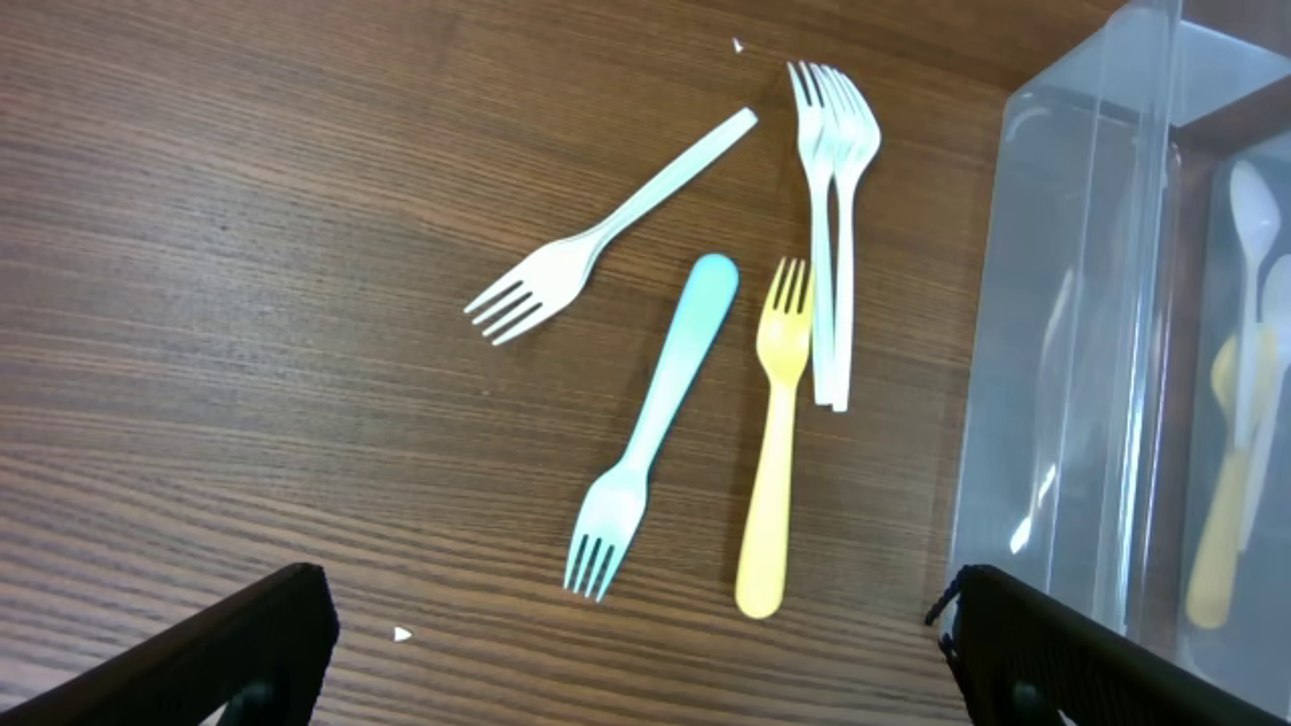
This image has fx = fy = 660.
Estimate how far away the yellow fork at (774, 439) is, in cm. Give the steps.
Actual size ≈ 16.2 cm
Opposite edges: (760, 618), (790, 260)
Size in the image = √((790 - 760)² + (618 - 260)²) = 359 px
Depth = focal length × actual size / size in the image = 660 × 16.2 / 359 = 29.8 cm
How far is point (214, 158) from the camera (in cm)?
26.3
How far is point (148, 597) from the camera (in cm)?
24.4
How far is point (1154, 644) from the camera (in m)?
0.329
